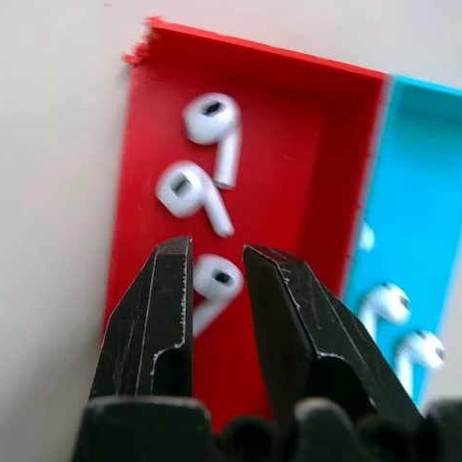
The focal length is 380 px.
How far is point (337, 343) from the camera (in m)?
0.064
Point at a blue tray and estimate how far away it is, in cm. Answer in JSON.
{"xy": [437, 127], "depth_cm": 14.8}
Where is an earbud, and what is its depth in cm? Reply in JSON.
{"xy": [212, 117], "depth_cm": 12.0}
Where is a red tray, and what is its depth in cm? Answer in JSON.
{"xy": [308, 108], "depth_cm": 13.6}
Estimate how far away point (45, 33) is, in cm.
11.8
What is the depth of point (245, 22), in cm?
12.8
